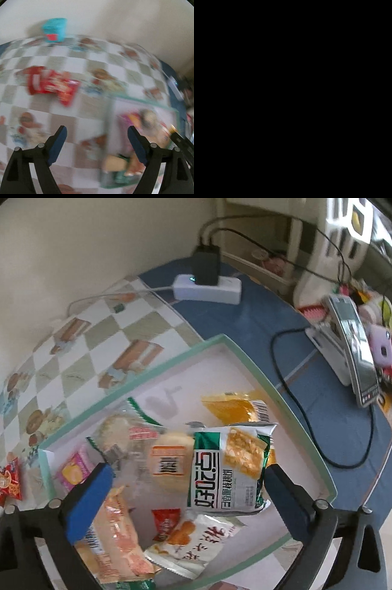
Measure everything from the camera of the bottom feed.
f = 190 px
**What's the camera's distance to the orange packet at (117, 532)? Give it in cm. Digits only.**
10.6

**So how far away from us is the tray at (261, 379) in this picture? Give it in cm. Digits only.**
20.0

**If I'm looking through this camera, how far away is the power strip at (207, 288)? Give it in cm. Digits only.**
27.7

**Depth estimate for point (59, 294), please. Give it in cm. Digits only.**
27.9

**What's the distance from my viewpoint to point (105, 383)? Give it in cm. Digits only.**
24.1

